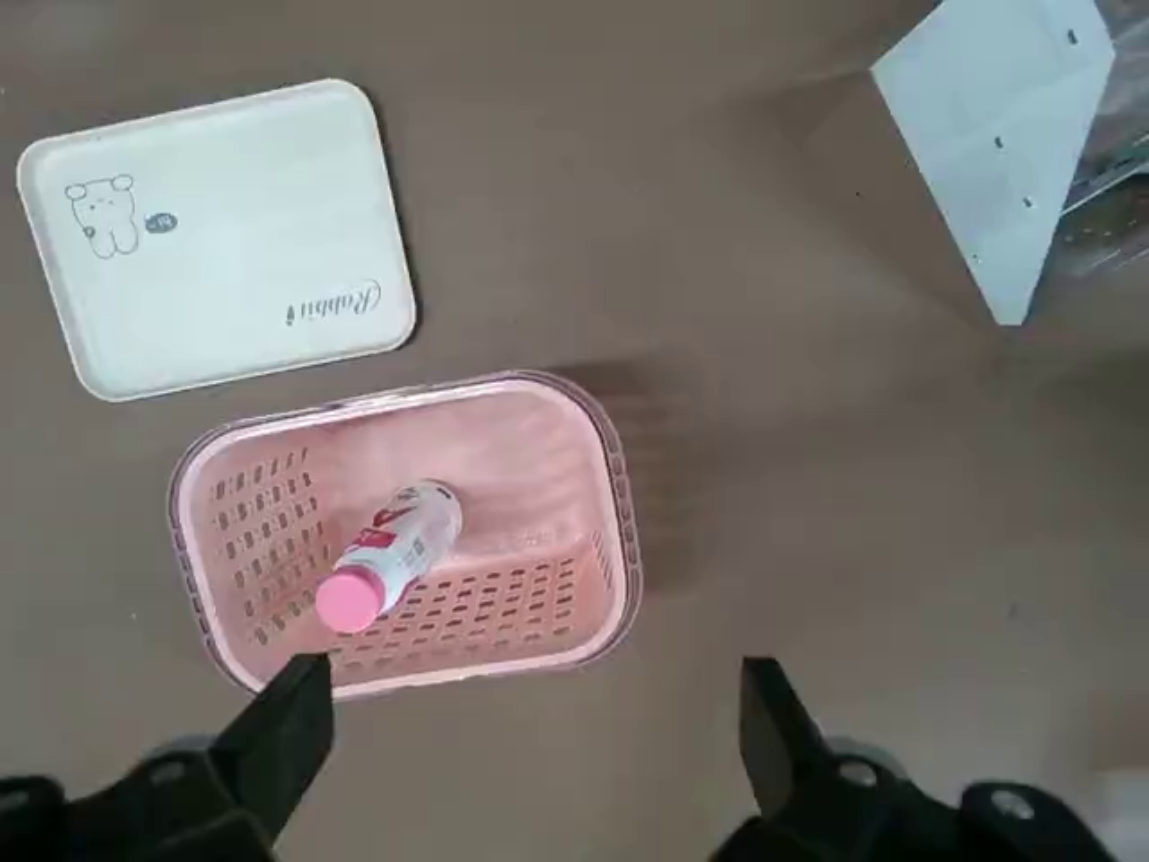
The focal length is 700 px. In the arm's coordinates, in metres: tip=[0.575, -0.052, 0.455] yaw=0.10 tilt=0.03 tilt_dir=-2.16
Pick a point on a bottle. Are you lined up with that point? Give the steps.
Bottle: pixel (413, 530)
Where the gripper would land: (587, 420)
Error right in the picture ≈ -0.121 m
Error up in the picture ≈ -0.065 m
Picture right, in the arm's axes = (cos(yaw), sin(yaw)) = (cos(0.10), sin(0.10)) = (0.995, 0.100)
Picture up, in the arm's axes = (-sin(yaw), cos(yaw)) = (-0.100, 0.995)
Move = error right × picture right + error up × picture up = -0.121 × (0.995, 0.100) + (-0.065) × (-0.100, 0.995) = (-0.114, -0.077) m
New position = tip + move = (0.575, -0.052) + (-0.114, -0.077) = (0.461, -0.129) m
Length of the move = √((-0.114)² + (-0.077)²) = 0.138 m
Lined up (within 0.02 m)? 0.138 ≥ 0.02, so no
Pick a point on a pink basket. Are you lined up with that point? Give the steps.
Pink basket: pixel (535, 591)
Where the gripper would land: (587, 420)
Error right in the picture ≈ -0.039 m
Error up in the picture ≈ -0.131 m
Picture right, in the arm's axes = (cos(yaw), sin(yaw)) = (cos(0.10), sin(0.10)) = (0.995, 0.100)
Picture up, in the arm's axes = (-sin(yaw), cos(yaw)) = (-0.100, 0.995)
Move = error right × picture right + error up × picture up = -0.039 × (0.995, 0.100) + (-0.131) × (-0.100, 0.995) = (-0.026, -0.134) m
New position = tip + move = (0.575, -0.052) + (-0.026, -0.134) = (0.549, -0.186) m
Length of the move = √((-0.026)² + (-0.134)²) = 0.136 m
Lined up (within 0.02 m)? 0.136 ≥ 0.02, so no
